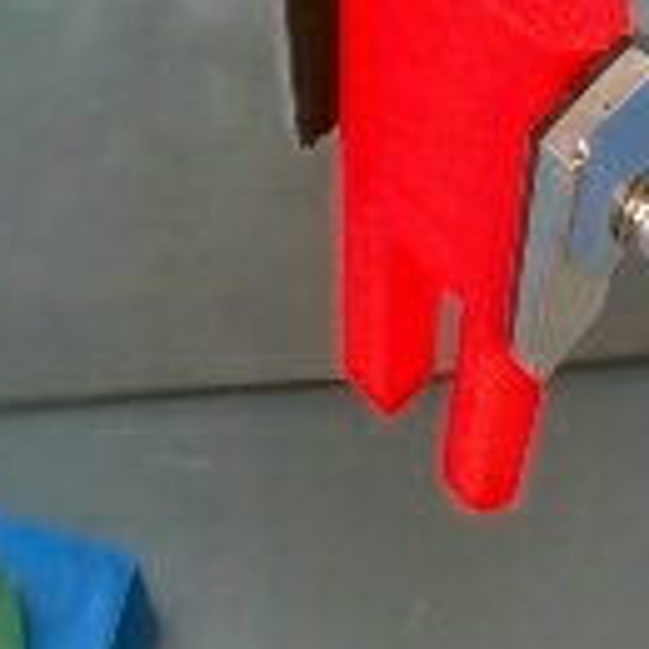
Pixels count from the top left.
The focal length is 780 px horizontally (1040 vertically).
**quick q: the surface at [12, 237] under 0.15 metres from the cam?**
Nope

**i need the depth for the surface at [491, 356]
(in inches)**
The depth is 5.9 inches.

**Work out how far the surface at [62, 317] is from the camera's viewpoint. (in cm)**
The depth is 37.7 centimetres.

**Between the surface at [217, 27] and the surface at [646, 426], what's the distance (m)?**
About 0.253 metres apart.

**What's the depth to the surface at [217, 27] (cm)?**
35.9 centimetres.

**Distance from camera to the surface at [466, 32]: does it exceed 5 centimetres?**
Yep

